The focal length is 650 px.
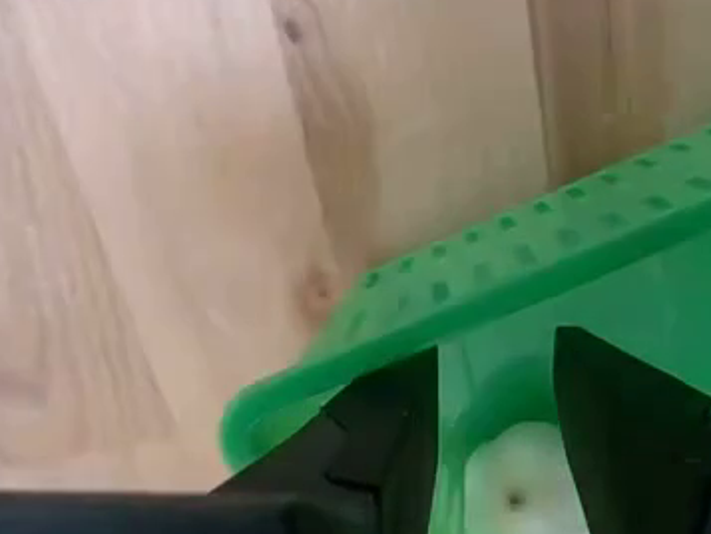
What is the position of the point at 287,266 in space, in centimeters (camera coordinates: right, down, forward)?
(-1.4, 0.0, 14.0)

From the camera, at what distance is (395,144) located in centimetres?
12.9

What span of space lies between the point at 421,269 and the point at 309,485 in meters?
0.064

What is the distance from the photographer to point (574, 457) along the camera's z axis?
0.298 ft

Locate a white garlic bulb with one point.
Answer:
(520,513)

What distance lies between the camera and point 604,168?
12.8 centimetres

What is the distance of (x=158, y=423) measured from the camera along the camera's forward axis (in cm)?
15.7

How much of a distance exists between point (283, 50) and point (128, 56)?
0.029 metres

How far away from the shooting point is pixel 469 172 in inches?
5.13

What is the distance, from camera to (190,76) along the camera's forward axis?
126 millimetres

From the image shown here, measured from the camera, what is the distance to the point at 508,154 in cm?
12.8

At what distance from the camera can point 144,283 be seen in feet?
0.469

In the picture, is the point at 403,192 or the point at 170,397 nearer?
the point at 403,192

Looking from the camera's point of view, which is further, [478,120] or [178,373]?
[178,373]

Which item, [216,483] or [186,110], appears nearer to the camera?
[186,110]

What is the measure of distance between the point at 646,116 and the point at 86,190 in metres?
0.113

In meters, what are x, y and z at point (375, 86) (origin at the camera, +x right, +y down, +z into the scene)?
(0.004, -0.035, 0.125)

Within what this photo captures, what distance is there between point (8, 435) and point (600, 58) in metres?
0.155
